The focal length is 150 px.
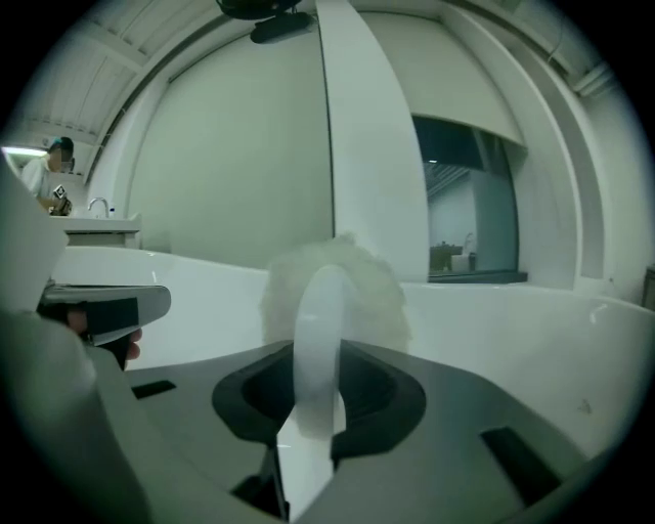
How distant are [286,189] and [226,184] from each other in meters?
0.267

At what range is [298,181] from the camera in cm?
46.8

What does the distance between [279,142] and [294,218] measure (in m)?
0.304

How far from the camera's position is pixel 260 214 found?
49.5cm

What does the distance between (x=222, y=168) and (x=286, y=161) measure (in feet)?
0.953

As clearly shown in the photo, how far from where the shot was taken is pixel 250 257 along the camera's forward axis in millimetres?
514

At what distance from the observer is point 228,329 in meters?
0.311

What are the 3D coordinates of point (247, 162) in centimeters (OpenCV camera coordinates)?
(-30.5, -38.7, 48.7)

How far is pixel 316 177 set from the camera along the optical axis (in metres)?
0.459

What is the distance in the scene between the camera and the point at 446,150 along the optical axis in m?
0.657

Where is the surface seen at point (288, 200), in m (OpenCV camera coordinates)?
(-0.129, -0.209, 0.478)

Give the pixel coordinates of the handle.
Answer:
(319, 337)

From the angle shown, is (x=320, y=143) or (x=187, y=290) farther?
(x=320, y=143)

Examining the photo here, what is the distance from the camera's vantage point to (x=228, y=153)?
1.622ft

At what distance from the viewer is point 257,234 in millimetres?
502

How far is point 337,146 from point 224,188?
0.475 m

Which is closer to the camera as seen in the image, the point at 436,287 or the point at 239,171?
the point at 436,287

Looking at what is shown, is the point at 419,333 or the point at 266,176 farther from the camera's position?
the point at 266,176
